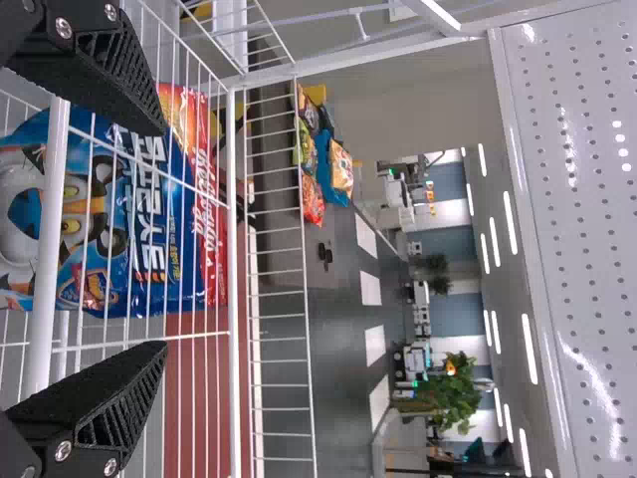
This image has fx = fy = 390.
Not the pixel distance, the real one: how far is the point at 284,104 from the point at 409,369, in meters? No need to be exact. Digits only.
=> 7.44
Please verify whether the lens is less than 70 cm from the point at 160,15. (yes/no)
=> no
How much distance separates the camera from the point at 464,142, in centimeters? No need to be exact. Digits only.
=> 204
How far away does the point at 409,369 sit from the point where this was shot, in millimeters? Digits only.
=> 7806
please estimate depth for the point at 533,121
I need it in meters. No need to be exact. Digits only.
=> 0.42
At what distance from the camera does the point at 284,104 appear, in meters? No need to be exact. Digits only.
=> 1.31
